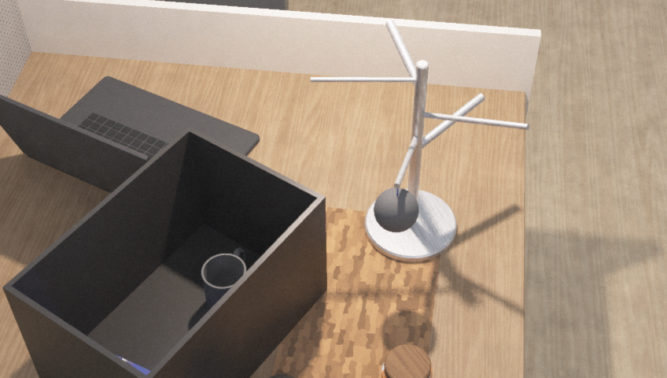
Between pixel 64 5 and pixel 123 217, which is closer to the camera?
pixel 123 217

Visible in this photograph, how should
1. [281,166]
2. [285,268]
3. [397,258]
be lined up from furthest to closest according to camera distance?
1. [281,166]
2. [397,258]
3. [285,268]

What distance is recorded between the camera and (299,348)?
1.53 meters

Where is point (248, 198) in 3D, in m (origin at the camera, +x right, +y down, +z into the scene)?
(-0.132, 0.014, 1.557)

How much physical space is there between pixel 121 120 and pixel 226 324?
0.65 meters

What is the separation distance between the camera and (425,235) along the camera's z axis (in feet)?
5.45

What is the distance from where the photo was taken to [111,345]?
1531 mm

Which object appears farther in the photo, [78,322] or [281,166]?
[281,166]

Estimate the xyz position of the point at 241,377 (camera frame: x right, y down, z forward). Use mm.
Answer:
(-135, 277, 1469)

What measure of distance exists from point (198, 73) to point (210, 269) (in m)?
0.55

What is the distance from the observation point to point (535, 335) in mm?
2428

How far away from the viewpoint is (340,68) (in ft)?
6.39

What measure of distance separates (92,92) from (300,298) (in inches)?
26.28

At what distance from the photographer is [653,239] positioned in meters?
2.63

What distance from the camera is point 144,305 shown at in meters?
1.58

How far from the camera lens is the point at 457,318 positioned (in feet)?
5.13

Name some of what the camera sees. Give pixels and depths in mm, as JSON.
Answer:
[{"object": "laptop", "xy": [116, 122], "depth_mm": 1859}]

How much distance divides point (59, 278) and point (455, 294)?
0.61 meters
